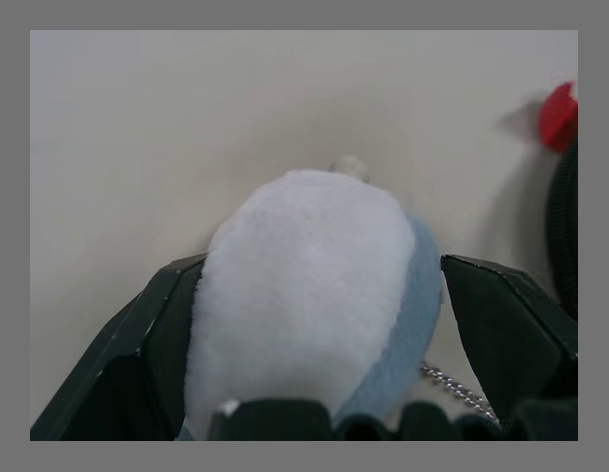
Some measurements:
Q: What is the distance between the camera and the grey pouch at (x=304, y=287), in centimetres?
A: 7.9
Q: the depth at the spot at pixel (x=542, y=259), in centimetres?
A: 12.5
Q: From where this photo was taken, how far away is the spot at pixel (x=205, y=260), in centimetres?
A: 8.6
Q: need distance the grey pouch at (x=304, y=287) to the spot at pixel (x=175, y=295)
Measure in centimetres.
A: 2.8
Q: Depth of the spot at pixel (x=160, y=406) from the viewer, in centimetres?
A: 6.4
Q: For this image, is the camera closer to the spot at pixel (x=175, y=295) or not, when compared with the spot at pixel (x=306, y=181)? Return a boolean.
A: True
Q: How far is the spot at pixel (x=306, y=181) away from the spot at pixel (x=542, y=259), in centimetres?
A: 9.6
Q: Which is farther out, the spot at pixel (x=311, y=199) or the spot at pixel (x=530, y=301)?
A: spot at pixel (x=311, y=199)
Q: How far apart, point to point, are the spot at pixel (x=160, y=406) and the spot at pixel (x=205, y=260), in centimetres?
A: 3.4
